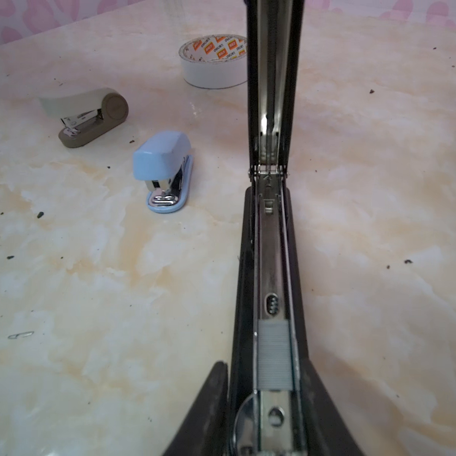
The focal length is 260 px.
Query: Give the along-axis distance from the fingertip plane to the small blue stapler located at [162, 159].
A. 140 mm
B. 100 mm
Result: B
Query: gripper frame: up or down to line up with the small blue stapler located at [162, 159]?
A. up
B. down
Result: A
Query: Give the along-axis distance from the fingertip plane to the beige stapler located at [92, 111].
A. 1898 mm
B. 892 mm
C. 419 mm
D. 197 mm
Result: D
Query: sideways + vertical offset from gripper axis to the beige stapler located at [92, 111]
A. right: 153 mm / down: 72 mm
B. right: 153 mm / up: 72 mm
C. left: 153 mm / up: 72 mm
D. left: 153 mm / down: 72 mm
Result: C
